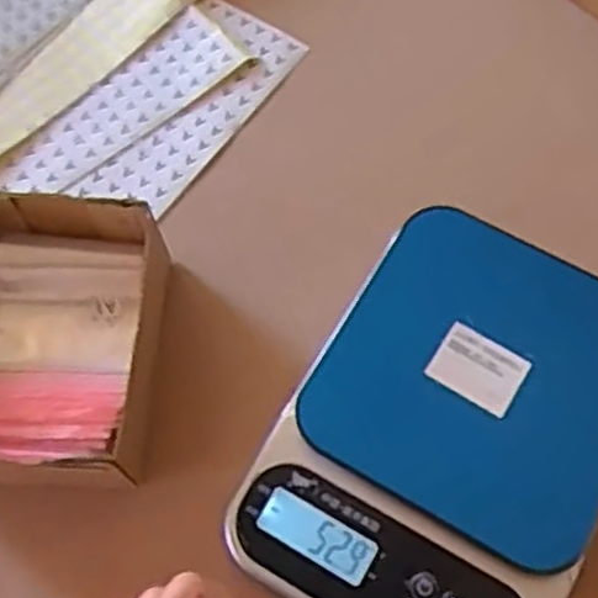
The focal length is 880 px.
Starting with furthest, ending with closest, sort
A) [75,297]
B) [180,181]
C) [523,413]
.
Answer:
[180,181] → [75,297] → [523,413]

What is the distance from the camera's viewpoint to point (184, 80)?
20.61 inches

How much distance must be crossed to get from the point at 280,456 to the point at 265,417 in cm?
2.0

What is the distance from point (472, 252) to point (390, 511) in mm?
128

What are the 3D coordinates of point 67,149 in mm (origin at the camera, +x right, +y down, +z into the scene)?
(-132, -85, 506)

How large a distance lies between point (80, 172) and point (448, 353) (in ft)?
0.768

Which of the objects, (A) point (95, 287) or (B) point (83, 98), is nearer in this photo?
(A) point (95, 287)

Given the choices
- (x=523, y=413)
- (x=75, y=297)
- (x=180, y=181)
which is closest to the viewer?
(x=523, y=413)

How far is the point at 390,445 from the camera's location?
15.46 inches

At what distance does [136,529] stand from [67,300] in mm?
117

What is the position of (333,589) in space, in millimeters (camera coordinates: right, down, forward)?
(15, 127, 390)

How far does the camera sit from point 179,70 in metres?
0.525

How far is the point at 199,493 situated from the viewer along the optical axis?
1.368 feet

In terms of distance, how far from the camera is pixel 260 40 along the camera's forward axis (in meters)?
0.529

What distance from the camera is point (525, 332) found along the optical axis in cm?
40.9

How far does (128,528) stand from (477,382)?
0.575ft

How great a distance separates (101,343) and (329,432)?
4.89 inches

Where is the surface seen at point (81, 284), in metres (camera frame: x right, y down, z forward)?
(-0.108, -0.008, 0.446)

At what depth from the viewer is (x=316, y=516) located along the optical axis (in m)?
0.400

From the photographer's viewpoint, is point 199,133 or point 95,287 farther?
point 199,133

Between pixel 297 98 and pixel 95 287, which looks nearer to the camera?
pixel 95 287

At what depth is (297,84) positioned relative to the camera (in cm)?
52.1

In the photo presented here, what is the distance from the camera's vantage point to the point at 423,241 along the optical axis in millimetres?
423
